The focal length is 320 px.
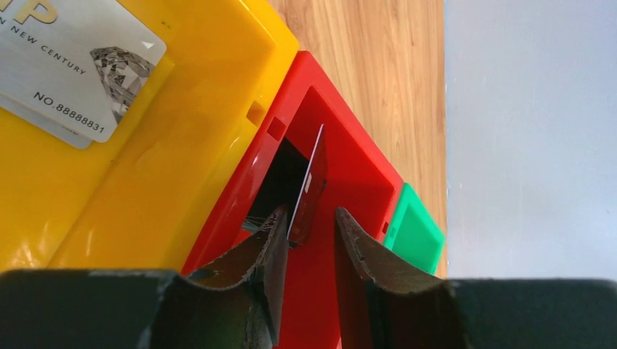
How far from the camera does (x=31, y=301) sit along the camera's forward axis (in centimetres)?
3.1

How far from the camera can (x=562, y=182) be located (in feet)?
1.333

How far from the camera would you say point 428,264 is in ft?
0.933

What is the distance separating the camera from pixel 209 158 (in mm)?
102

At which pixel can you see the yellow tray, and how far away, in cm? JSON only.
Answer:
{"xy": [181, 145], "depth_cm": 11.8}

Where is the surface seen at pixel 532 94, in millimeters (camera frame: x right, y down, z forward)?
(270, -103, 385)

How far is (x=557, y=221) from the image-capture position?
43.2cm

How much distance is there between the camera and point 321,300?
0.625 feet

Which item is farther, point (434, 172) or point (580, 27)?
point (434, 172)

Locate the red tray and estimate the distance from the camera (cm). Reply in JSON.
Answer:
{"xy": [356, 182], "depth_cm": 20.7}

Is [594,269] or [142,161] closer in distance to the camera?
[142,161]

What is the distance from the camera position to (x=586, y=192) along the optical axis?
1.296ft

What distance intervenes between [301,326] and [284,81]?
14.6 cm

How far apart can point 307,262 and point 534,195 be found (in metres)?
0.388

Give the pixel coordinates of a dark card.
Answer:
[311,189]

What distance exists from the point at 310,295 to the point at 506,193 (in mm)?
392

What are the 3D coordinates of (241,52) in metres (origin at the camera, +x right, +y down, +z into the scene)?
(-0.028, -0.048, 0.121)

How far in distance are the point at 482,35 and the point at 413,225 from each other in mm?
289

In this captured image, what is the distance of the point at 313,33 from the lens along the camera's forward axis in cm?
23.7

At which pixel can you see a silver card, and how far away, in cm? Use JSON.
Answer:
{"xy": [73, 65], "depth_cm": 12.0}

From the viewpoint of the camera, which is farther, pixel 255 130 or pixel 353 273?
pixel 255 130
